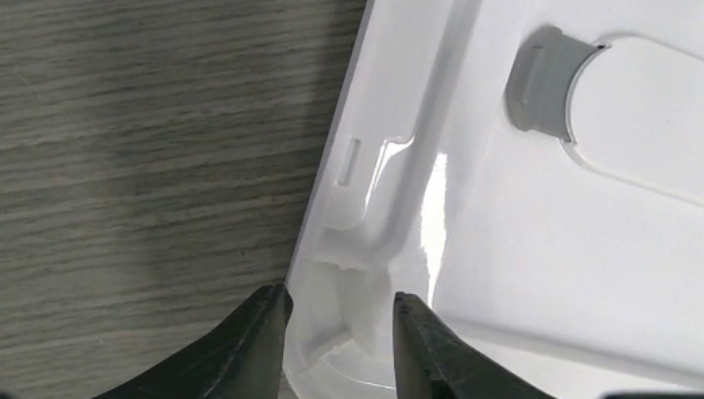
Say how far the spot at column 486, row 264 is from the spot at column 626, row 322.
1) 11.6 cm
2) 8.0 cm
3) 5.5 cm
4) 16.8 cm
Answer:
3)
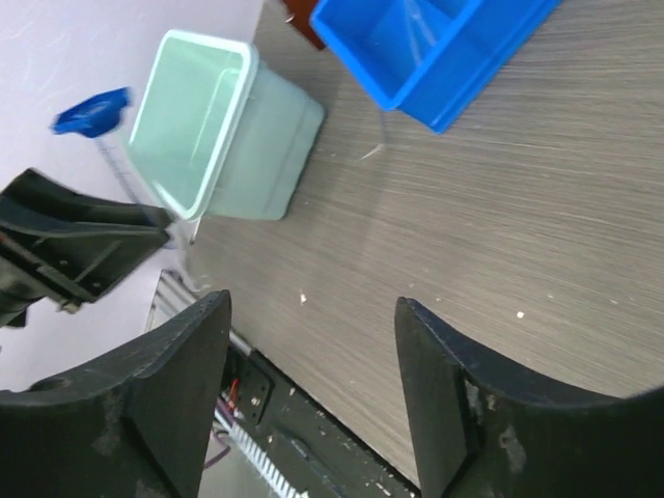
Say how far the spot at column 639, row 268 is from the spot at column 504, row 245.
1) 10.3 cm
2) 7.0 cm
3) 4.7 cm
Answer:
1)
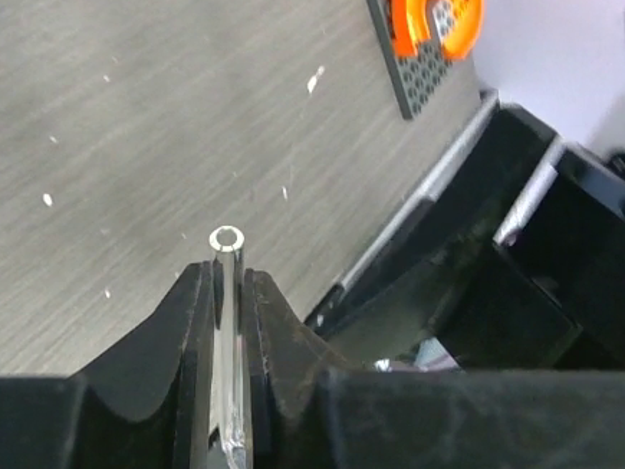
Say how far the spot at column 344, row 230 is from the spot at column 392, row 232.
1) 1.8 cm
2) 3.8 cm
3) 17.8 cm
4) 8.2 cm
Answer:
4)
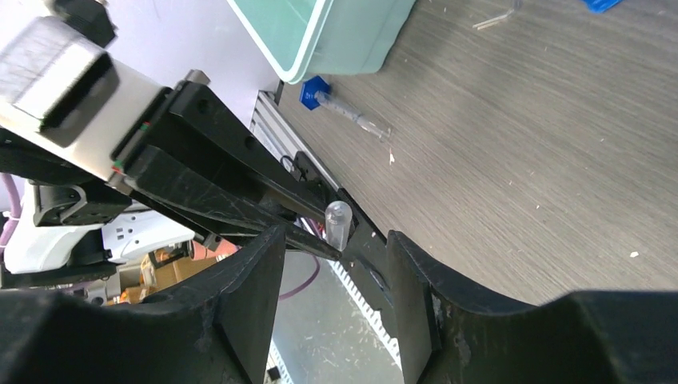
Say how far the spot at column 416, row 293 is from the spot at column 432, row 78.
1) 37.6 cm
2) 8.0 cm
3) 17.3 cm
4) 3.7 cm
Answer:
1)
